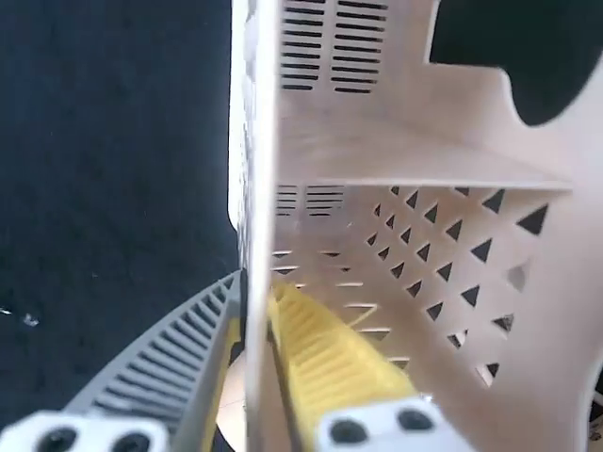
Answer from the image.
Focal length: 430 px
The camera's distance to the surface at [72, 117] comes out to 0.247 metres.
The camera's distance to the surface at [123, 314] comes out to 0.257 metres.
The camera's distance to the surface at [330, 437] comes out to 0.073 metres.
